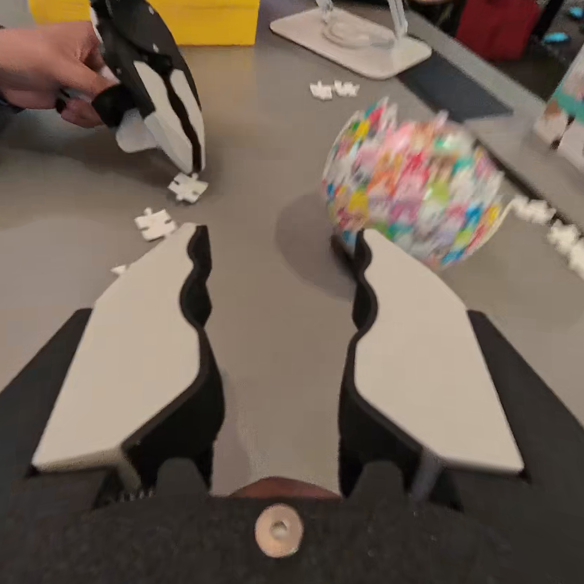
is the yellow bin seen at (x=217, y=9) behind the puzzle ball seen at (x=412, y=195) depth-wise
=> Yes.
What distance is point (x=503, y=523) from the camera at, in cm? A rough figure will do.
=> 6 centimeters.
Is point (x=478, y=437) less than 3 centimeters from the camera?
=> No.
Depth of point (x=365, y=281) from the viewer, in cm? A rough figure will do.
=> 10 centimeters.
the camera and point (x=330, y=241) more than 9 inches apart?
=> Yes.
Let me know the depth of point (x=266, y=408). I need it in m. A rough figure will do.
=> 0.25 meters.
